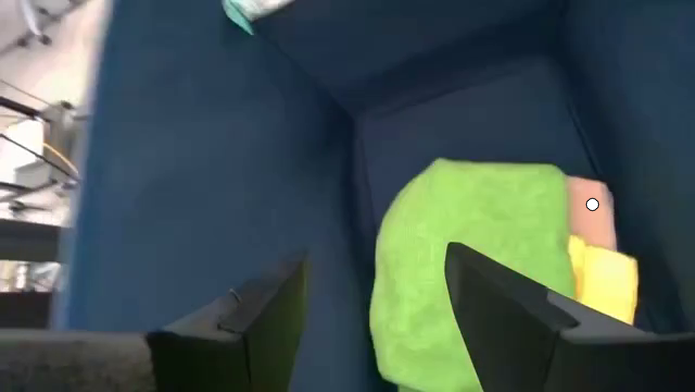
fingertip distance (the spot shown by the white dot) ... 0.232m.
